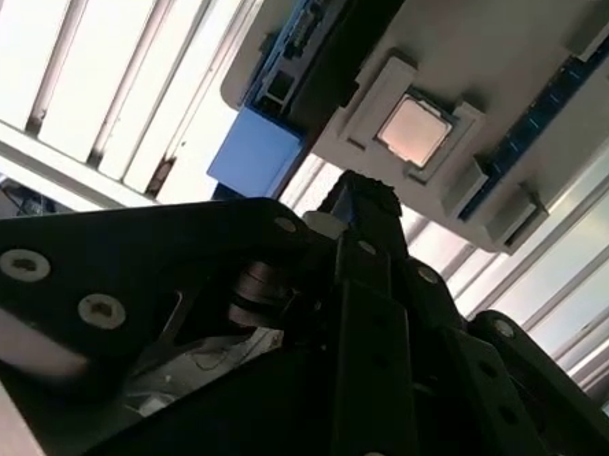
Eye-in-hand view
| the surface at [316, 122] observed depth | 16.5cm |
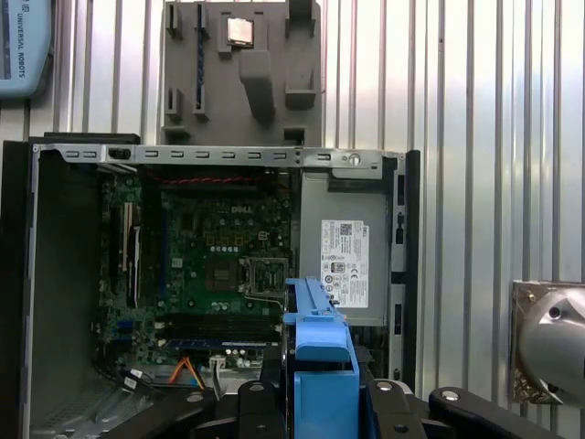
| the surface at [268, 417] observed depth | 9.7cm |
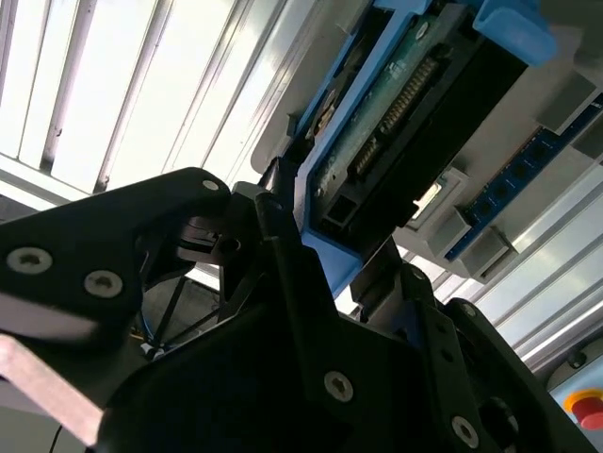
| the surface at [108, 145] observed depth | 26.7cm |
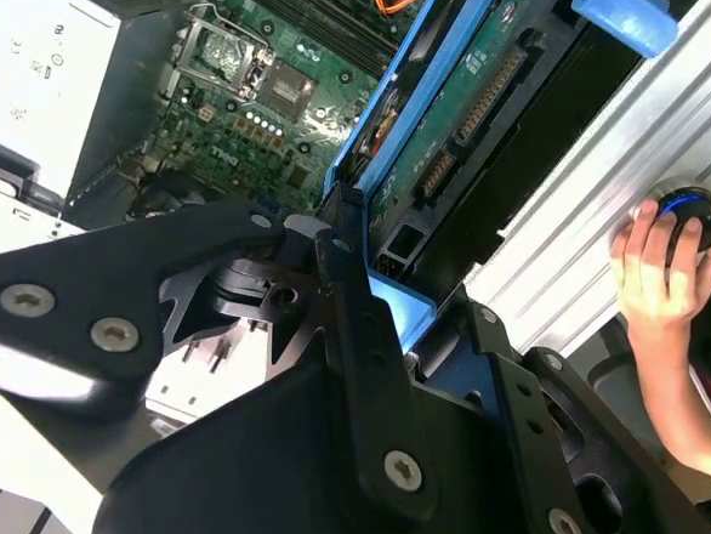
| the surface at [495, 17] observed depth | 11.6cm |
